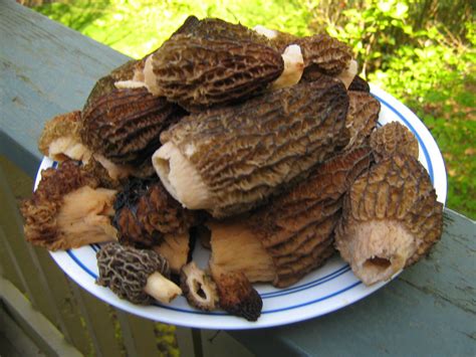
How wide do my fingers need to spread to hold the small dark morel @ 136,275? Maybe 0.030 m.
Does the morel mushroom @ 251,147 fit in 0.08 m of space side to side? Yes
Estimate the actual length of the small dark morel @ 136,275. It comes to about 0.052 m.
